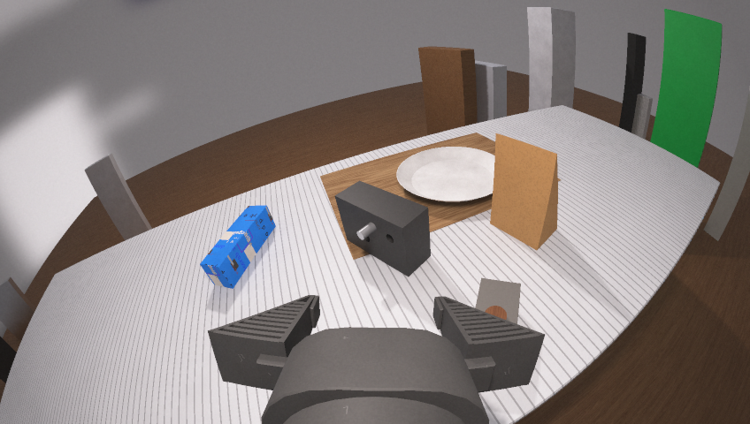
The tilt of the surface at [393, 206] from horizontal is 0°.
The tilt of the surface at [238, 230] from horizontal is 0°.
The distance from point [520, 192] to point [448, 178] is 0.212 m.
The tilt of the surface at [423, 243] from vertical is 0°.
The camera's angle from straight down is 55°.
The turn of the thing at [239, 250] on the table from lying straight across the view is 77°.
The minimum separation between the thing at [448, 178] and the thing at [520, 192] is 0.028 m.
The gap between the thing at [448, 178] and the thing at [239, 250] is 0.252 m.
